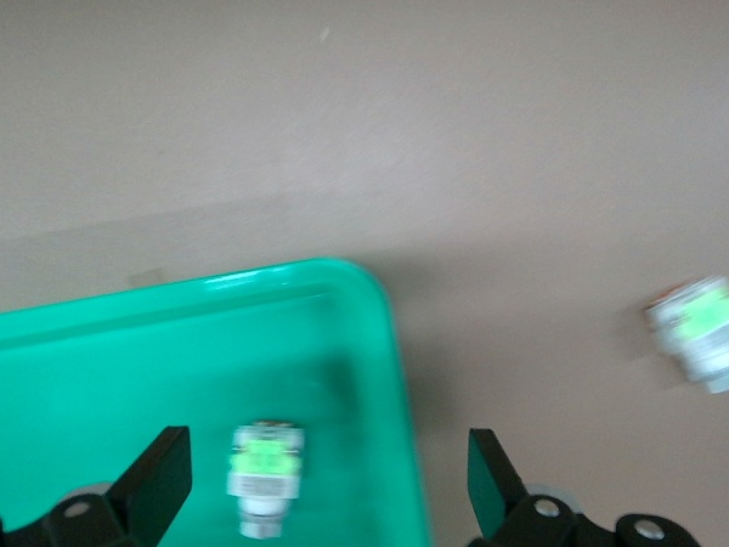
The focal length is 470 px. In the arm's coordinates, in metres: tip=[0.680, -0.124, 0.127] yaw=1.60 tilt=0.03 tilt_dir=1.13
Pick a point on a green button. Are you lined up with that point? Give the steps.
Green button: at (264, 467)
Where the gripper would land: (338, 334)
Offset right in the image ≈ -0.048 m
Offset up in the image ≈ -0.078 m
Image right, in the arm's axes = (cos(yaw), sin(yaw)) = (cos(1.60), sin(1.60)) = (-0.029, 1.000)
Image up, in the arm's axes = (-sin(yaw), cos(yaw)) = (-1.000, -0.029)
Move = offset right * image right + offset up * image up = -0.048 * (-0.029, 1.000) + (-0.078) * (-1.000, -0.029) = (0.079, -0.046) m
New position = tip + move = (0.680, -0.124) + (0.079, -0.046) = (0.759, -0.170) m
Length of the move = sqrt(0.079^2 + (-0.046)^2) = 0.091 m
Lined up (within 0.02 m)? 0.091 >= 0.02, so no
